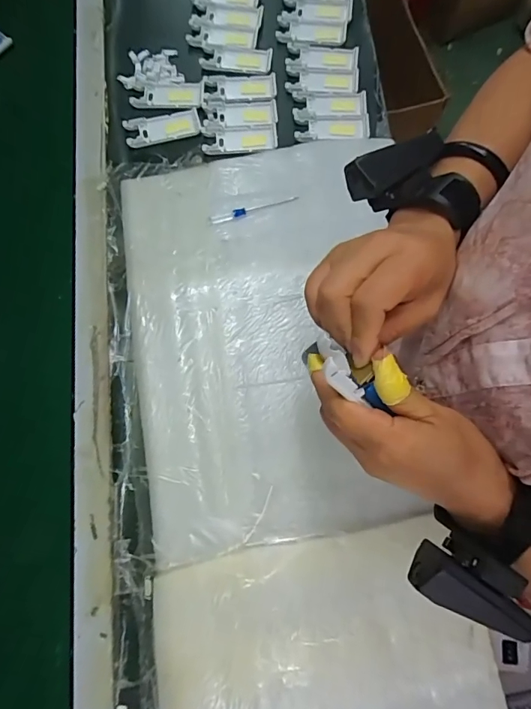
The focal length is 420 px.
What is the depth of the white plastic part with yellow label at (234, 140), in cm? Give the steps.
Edges: (201, 145), (277, 138)
Physical size: about 10.8 cm
Size in the image = sqrt((277 - 201)^2 + (145 - 138)^2) = 76 px
Distance from the camera = focal length * physical size / size in the image = 420 * 10.8 / 76 = 59.7 cm
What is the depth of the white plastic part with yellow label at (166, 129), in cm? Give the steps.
Edges: (126, 138), (200, 126)
Physical size: about 10.8 cm
Size in the image = sqrt((200 - 126)^2 + (138 - 126)^2) = 75 px
Distance from the camera = focal length * physical size / size in the image = 420 * 10.8 / 75 = 60.5 cm
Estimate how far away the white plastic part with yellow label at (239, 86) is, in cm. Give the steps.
Edges: (202, 89), (276, 87)
Physical size: about 10.9 cm
Size in the image = sqrt((276 - 202)^2 + (89 - 87)^2) = 74 px
Distance from the camera = focal length * physical size / size in the image = 420 * 10.9 / 74 = 61.9 cm
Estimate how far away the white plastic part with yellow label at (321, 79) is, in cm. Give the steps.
Edges: (284, 84), (358, 81)
Physical size: about 10.9 cm
Size in the image = sqrt((358 - 284)^2 + (84 - 81)^2) = 74 px
Distance from the camera = focal length * physical size / size in the image = 420 * 10.9 / 74 = 61.9 cm
